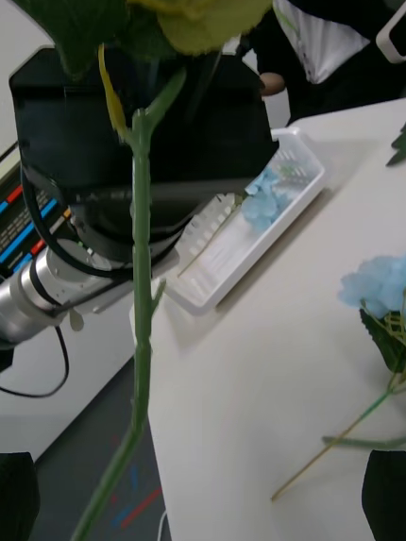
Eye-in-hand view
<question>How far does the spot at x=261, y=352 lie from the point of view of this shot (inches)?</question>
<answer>around 20.6 inches</answer>
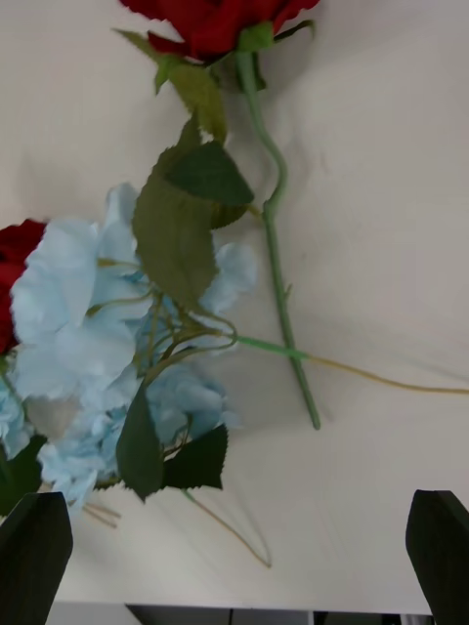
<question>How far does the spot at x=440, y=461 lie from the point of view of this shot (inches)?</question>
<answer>around 10.8 inches</answer>
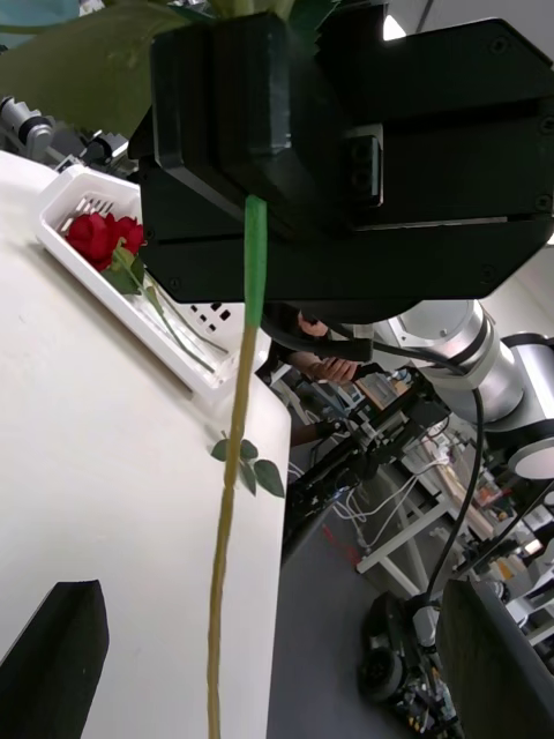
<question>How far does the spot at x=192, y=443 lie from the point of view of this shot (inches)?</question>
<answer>around 22.5 inches</answer>
